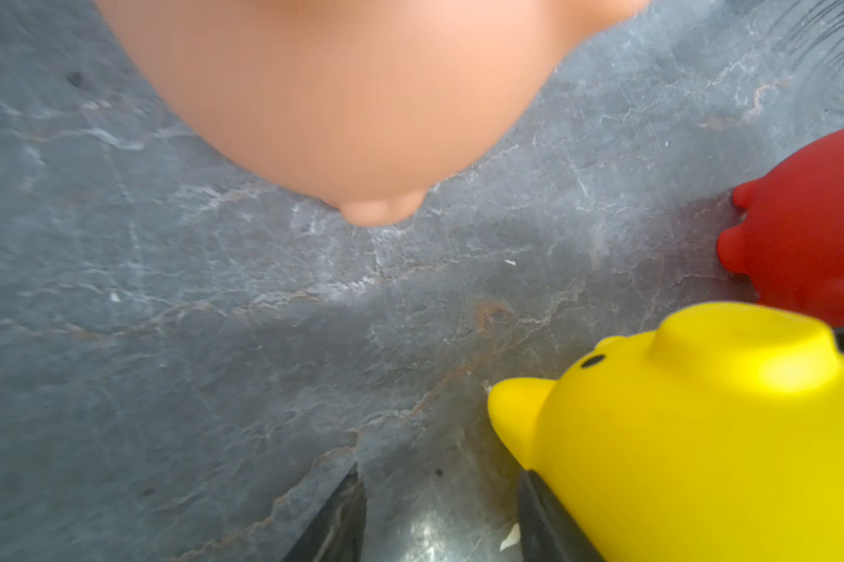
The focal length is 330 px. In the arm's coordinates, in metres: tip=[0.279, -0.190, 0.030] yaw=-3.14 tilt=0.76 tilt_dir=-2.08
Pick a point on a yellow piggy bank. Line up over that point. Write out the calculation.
Yellow piggy bank: pixel (719, 446)
Spot straight below the gripper: (410, 459)
Gap right in the image ≈ 0.036 m
Gap up in the image ≈ 0.017 m
Image right, in the arm's axes = (cos(yaw), sin(yaw)) = (cos(-3.14), sin(-3.14)) = (-1.000, -0.002)
Image up, in the arm's axes = (-sin(yaw), cos(yaw)) = (0.002, -1.000)
Move = gap right × image right + gap up × image up = 0.036 × (-1.000, -0.002) + 0.017 × (0.002, -1.000) = (-0.036, -0.017) m
Target = tip + move = (0.279, -0.190) + (-0.036, -0.017) = (0.243, -0.207) m
Length of the move = √((-0.036)² + (-0.017)²) = 0.040 m
Lined up already (within 0.02 m)? 0.040 ≥ 0.02, so no
